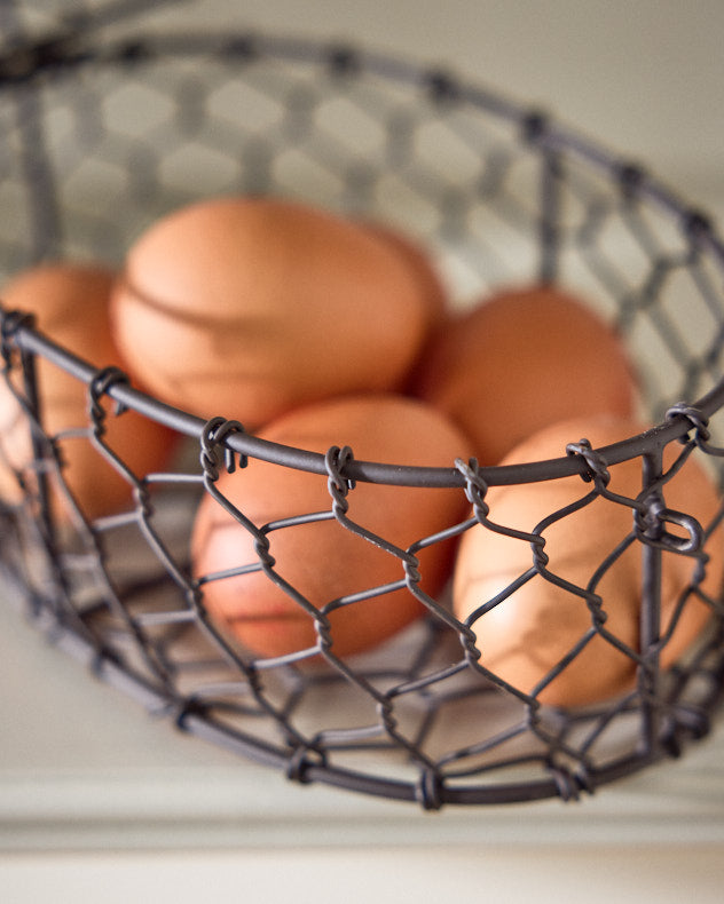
> Tell me the width of the brown egg near (267,309) in the real world. (Unit: cm) Digits only.
4.2
> Which one's further back, the metal wire loop near (215,444) or the brown egg near (267,309)?
brown egg
